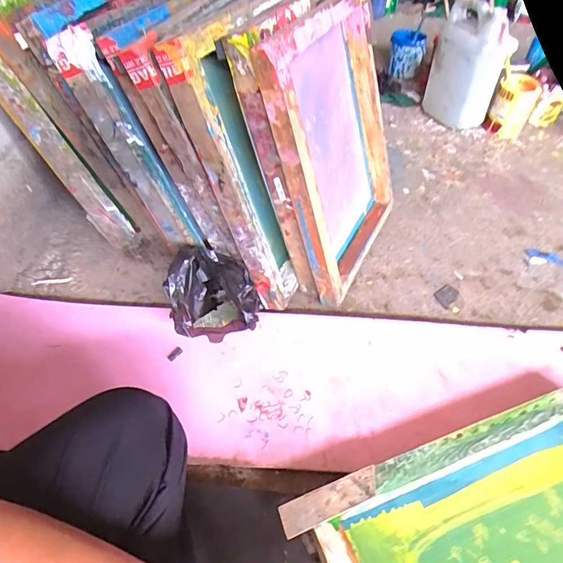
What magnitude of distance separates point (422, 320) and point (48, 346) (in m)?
0.644

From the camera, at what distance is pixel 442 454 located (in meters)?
0.577

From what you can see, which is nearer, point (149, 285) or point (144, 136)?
point (144, 136)

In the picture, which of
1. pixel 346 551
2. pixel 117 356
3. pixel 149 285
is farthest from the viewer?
pixel 149 285

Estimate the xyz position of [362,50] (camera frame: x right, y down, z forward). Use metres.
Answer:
(0.145, -0.414, 0.777)

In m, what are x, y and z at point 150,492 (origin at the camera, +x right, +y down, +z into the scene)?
(-0.136, 0.219, 0.450)

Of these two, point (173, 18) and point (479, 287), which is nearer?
point (173, 18)

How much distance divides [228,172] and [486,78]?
87.9 centimetres

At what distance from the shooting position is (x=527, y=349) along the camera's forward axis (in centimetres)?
72.9

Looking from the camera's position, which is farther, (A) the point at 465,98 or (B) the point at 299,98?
(A) the point at 465,98

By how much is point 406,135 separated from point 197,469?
40.33 inches

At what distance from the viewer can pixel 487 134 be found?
1.222 meters

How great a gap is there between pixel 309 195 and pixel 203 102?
7.86 inches

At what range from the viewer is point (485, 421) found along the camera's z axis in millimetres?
608

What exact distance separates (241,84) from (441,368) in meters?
0.529

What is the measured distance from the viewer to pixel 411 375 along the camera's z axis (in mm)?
699

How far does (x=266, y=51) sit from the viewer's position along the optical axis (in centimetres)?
53.5

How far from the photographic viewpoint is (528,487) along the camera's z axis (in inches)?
22.95

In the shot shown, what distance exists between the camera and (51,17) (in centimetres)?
58.5

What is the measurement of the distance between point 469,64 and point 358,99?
0.473 m

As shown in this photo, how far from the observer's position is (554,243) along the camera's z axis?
932mm

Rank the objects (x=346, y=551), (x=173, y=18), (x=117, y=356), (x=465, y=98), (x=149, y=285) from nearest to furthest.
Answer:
1. (x=346, y=551)
2. (x=173, y=18)
3. (x=117, y=356)
4. (x=149, y=285)
5. (x=465, y=98)

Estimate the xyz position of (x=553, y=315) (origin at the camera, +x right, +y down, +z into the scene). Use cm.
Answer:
(50.6, 6.4, 80.8)
